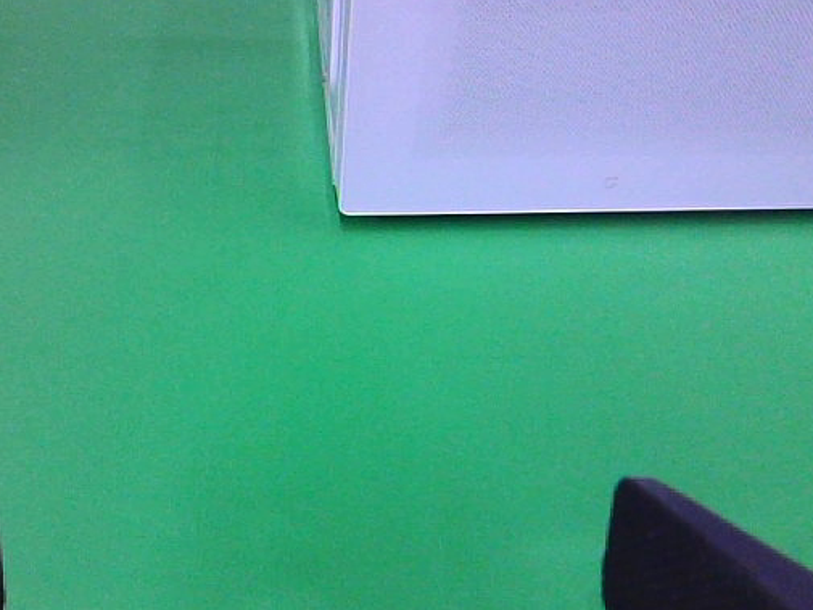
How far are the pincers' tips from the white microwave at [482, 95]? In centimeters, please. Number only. 41.6
